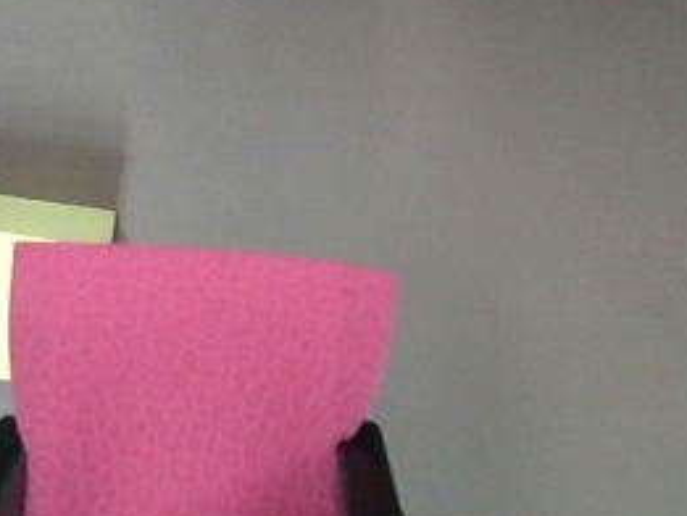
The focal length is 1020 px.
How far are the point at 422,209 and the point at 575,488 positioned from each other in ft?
0.55

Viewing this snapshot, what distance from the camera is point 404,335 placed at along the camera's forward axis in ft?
1.64

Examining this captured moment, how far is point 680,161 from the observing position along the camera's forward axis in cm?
50.0

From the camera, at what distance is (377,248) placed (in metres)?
0.48

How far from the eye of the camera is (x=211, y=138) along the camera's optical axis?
0.46 m

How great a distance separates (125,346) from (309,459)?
0.03 metres

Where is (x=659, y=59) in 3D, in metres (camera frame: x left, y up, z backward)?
(-0.147, 0.094, -0.484)

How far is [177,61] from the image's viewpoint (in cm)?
44.3

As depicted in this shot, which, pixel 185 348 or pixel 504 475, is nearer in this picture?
pixel 185 348

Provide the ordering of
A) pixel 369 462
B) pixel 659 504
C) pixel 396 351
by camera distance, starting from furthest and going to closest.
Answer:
1. pixel 659 504
2. pixel 396 351
3. pixel 369 462

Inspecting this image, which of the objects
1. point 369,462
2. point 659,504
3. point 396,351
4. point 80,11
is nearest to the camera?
point 369,462

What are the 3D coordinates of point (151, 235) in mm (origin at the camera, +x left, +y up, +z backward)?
(88, 11, -462)

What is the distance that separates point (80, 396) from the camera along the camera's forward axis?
150mm

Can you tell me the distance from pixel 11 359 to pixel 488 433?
396 mm

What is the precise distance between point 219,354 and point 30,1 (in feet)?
1.05

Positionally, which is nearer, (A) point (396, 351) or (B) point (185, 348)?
(B) point (185, 348)

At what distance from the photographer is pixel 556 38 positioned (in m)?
0.47

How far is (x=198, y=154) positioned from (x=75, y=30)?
0.255 feet

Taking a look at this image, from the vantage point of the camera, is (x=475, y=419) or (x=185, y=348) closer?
(x=185, y=348)

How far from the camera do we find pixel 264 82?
0.45 metres

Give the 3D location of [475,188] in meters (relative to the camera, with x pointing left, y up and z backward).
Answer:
(-0.061, 0.034, -0.485)

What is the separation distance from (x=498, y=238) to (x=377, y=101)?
0.291 ft

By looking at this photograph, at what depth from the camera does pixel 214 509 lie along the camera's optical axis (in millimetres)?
149
